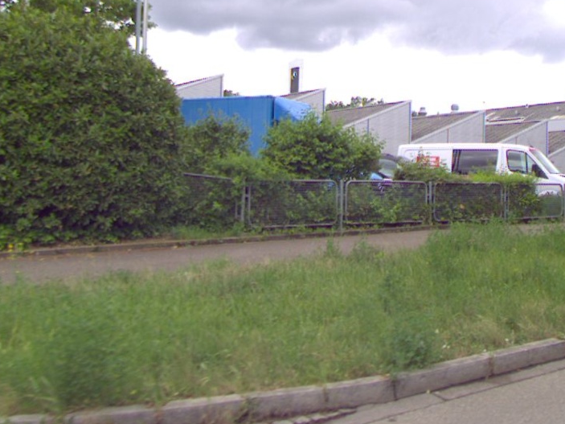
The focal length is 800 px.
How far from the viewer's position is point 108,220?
11369 millimetres

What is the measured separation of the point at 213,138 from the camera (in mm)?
14500

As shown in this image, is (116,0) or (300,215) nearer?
(300,215)

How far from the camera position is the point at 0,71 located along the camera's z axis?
10374 mm

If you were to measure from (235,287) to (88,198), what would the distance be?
13.7ft

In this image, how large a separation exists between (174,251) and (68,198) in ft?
5.34

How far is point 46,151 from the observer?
1069cm

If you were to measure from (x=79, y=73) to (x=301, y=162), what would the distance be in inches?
192

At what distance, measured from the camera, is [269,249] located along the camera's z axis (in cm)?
1157

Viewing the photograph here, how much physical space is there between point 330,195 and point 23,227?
5701 millimetres

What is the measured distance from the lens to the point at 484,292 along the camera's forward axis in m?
7.99

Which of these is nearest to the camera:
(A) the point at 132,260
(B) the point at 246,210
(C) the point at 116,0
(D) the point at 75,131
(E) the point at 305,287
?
(E) the point at 305,287

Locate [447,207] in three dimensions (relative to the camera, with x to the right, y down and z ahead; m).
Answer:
(3.40, -0.08, 16.51)

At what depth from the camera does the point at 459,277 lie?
24.0ft

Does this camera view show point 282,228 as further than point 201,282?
Yes

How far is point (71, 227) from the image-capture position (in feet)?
37.4

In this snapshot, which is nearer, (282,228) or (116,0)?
(282,228)

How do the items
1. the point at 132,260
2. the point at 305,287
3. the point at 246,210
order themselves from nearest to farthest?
1. the point at 305,287
2. the point at 132,260
3. the point at 246,210

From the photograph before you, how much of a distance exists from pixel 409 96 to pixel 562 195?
153ft

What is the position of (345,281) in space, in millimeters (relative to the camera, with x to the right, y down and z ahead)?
(647, 678, 8176)

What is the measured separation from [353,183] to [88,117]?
6.51 m

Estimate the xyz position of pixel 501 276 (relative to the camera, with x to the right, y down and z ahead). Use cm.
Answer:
(234, 66, 857)

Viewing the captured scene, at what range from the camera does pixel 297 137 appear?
14.7 m
